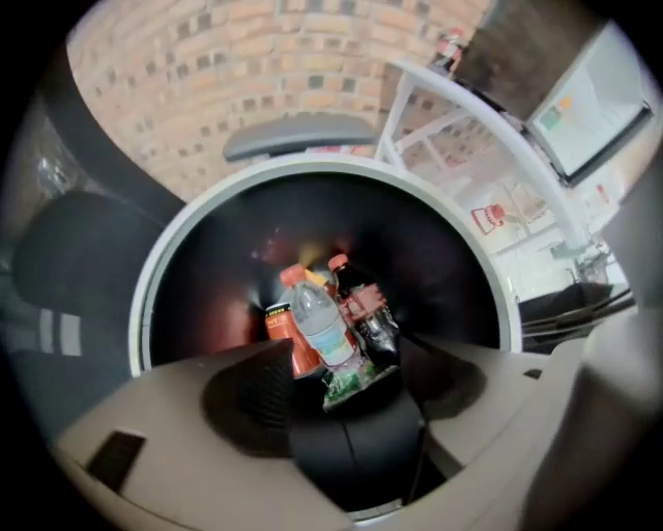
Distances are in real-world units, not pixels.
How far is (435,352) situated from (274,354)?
0.07m

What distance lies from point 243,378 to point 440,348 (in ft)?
0.25

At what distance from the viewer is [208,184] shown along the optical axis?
21.28 inches

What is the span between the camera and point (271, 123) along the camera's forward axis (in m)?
0.17

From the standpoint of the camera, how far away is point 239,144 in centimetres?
15.4

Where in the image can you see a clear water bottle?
(321,330)

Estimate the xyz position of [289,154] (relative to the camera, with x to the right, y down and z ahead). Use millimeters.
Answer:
(-76, -154, 193)

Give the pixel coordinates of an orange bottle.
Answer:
[286, 333]

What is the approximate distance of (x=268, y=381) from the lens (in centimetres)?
5.3

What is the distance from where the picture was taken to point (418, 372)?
0.07m

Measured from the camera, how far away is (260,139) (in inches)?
6.27

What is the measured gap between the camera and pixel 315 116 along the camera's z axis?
19.5 cm

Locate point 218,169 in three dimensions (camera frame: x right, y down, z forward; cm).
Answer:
(-51.7, -38.0, 49.4)

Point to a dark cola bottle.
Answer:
[366,310]

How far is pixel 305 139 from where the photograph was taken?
0.573 feet
